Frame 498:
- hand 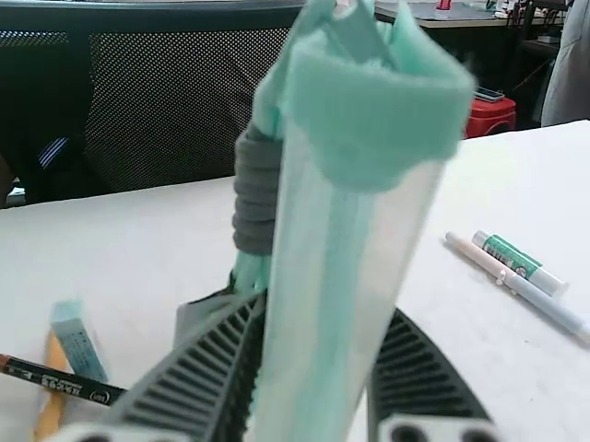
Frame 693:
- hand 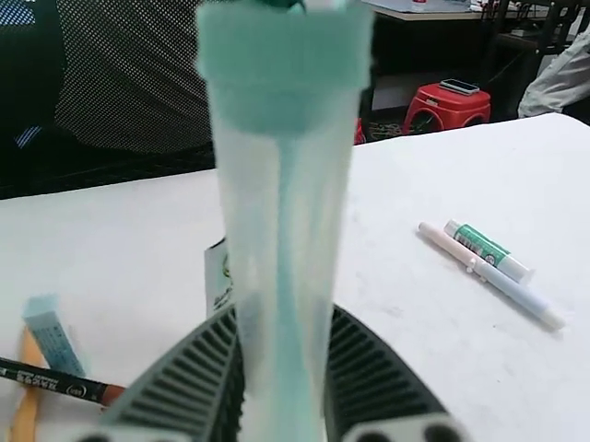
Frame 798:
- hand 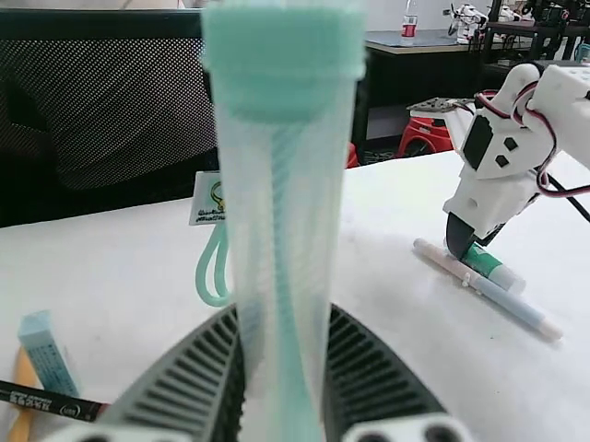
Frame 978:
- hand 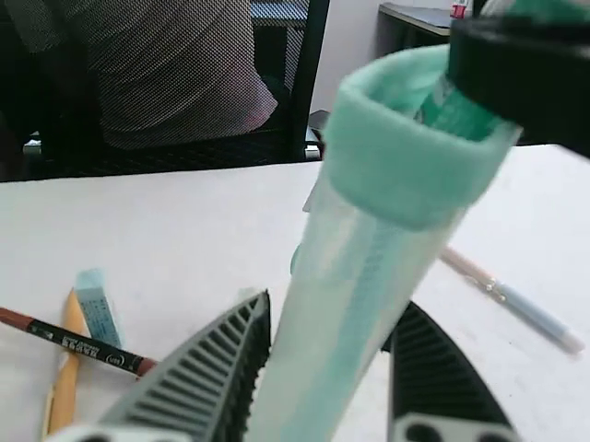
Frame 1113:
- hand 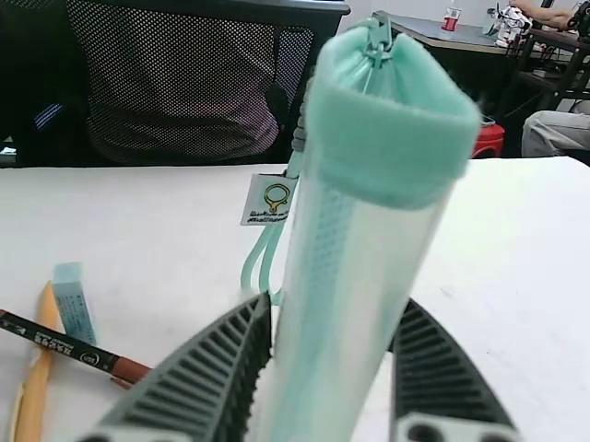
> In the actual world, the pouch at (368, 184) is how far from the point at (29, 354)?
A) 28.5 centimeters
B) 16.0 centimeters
A) 28.5 centimeters
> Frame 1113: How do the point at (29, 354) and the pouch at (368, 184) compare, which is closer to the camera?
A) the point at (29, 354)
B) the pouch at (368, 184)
B) the pouch at (368, 184)
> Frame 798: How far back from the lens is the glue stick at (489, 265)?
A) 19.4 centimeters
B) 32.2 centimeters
B) 32.2 centimeters
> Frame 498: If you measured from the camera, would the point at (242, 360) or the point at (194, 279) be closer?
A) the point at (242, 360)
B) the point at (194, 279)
A) the point at (242, 360)
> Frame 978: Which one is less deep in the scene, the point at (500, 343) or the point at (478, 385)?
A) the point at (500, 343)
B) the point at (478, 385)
B) the point at (478, 385)
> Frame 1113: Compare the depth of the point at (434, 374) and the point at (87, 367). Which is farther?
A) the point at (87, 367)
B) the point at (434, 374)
A) the point at (87, 367)
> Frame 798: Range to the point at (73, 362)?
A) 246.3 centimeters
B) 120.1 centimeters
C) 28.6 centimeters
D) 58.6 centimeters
C) 28.6 centimeters
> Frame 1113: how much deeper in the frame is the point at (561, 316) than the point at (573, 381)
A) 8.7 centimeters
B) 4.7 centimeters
B) 4.7 centimeters
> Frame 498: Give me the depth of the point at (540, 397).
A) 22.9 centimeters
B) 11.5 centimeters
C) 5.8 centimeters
A) 22.9 centimeters
